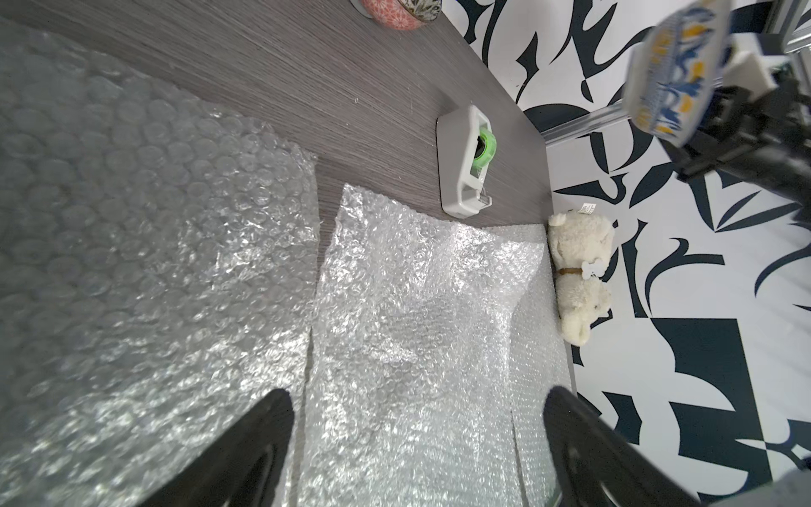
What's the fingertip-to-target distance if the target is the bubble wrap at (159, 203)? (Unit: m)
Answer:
0.14 m
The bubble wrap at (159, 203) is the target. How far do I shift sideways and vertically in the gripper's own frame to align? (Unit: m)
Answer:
0.12 m left / 0.04 m up
